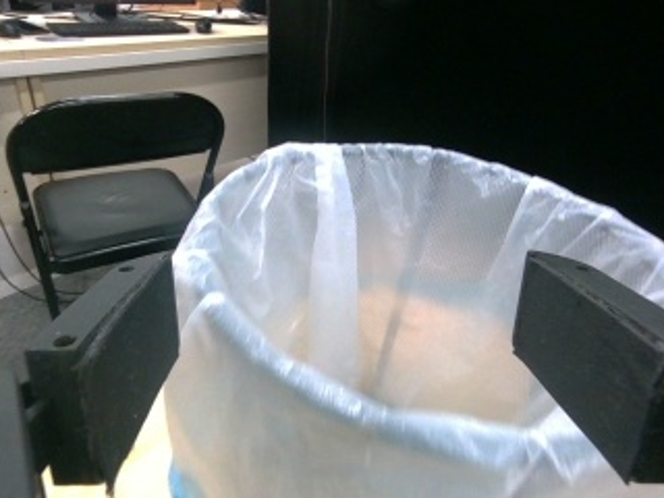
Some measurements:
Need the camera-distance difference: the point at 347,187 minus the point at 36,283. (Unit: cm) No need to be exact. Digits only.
-120
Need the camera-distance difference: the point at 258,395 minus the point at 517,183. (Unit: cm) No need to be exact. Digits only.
-15
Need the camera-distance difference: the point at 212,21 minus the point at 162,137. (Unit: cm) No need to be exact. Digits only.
91
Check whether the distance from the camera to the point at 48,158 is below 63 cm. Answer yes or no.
No
